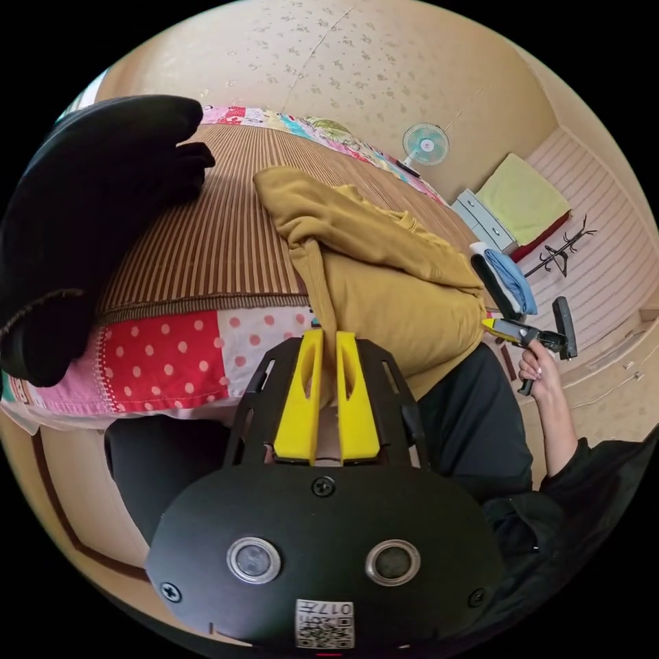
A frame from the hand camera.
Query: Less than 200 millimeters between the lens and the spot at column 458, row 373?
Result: no
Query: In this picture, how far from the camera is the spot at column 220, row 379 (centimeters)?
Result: approx. 14.5 centimeters
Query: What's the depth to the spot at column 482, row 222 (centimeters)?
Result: approx. 156.6 centimeters
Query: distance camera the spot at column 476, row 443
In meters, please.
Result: approx. 0.271 meters
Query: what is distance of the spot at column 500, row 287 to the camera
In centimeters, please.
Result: approx. 57.0 centimeters
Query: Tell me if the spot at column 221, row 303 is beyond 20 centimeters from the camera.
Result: no
